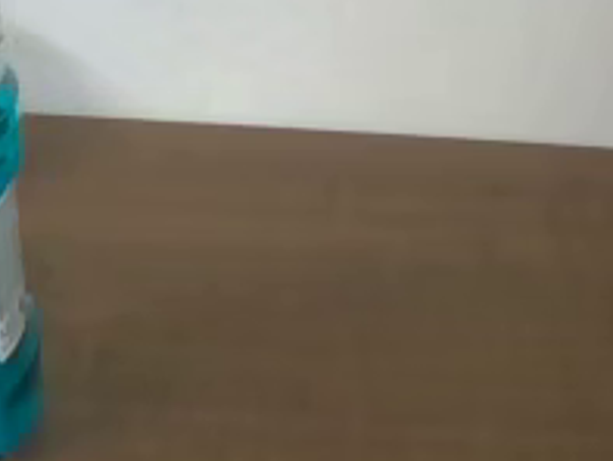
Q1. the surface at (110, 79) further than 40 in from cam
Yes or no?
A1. no

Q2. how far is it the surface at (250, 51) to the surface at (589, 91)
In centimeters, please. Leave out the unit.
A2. 21.0

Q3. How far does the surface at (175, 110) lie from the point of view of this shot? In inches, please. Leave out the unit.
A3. 25.1

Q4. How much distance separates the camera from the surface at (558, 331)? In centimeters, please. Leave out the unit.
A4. 45.1

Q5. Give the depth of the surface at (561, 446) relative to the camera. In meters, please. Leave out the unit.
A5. 0.381

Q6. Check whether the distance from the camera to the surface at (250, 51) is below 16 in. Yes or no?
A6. no

